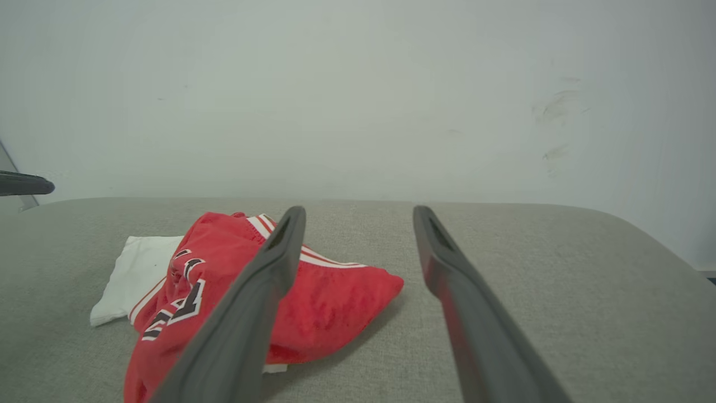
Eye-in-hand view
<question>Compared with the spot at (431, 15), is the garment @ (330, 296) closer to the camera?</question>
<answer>Yes</answer>
